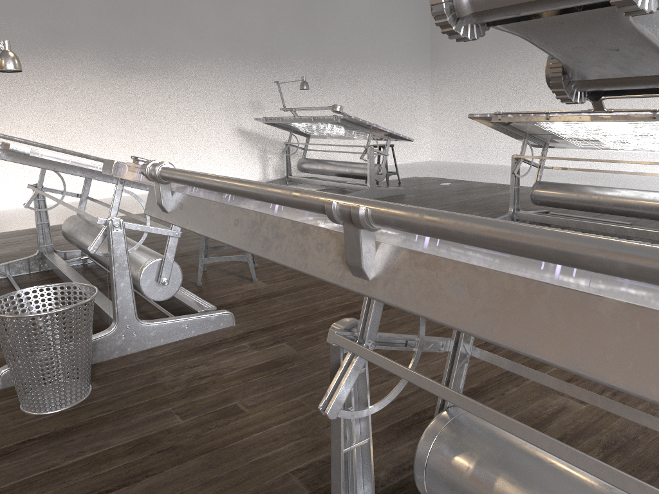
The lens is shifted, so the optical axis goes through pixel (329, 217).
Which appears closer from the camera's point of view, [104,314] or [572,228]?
[104,314]

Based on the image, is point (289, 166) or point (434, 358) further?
point (289, 166)

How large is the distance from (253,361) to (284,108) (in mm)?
4704

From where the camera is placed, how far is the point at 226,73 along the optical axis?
7.88m

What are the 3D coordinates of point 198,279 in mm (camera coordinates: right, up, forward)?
(-765, -364, 3328)

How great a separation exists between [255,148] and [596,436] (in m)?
7.07

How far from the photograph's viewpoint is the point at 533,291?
297 millimetres

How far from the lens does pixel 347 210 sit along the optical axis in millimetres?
384

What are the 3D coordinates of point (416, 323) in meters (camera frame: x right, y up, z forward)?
(0.40, -0.49, 2.62)

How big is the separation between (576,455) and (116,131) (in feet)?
23.7

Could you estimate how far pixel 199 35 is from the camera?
759 centimetres

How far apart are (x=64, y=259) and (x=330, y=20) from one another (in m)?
6.23

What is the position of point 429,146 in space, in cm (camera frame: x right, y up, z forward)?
(183, 130, 1042)

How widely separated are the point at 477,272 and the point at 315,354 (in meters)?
2.07

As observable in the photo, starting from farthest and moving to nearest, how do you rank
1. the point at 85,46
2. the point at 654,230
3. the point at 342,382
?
the point at 85,46 > the point at 654,230 > the point at 342,382

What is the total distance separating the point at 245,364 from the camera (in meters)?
2.26

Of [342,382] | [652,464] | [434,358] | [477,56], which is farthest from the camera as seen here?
[477,56]

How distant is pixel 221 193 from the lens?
1.94 feet

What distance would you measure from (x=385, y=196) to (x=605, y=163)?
352cm

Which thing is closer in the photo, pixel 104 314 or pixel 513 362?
pixel 513 362

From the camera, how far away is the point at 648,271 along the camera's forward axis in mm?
230

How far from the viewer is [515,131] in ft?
14.2

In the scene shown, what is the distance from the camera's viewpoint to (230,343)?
2474 mm
